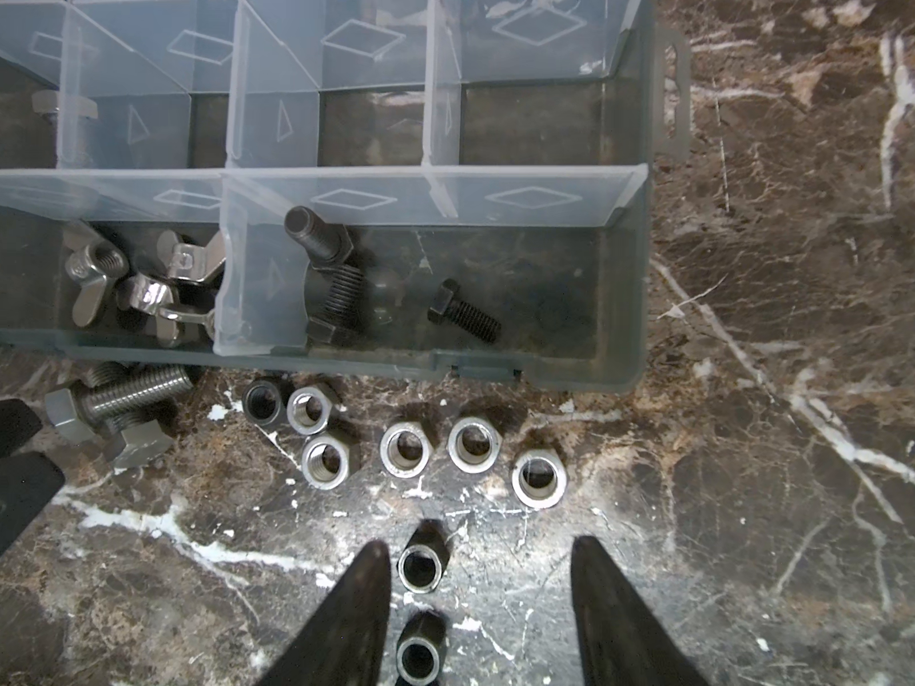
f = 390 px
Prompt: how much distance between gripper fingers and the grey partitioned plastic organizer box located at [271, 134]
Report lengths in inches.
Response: roughly 6.6 in

